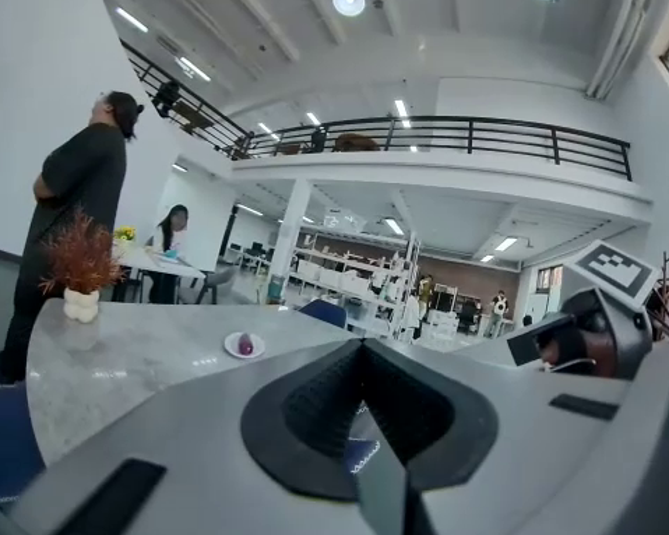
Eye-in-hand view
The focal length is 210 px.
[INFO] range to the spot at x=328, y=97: 496cm
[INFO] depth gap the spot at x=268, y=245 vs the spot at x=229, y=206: 226cm
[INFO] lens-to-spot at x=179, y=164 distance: 412cm
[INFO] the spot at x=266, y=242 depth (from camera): 802cm
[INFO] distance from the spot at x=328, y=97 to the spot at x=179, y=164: 443cm
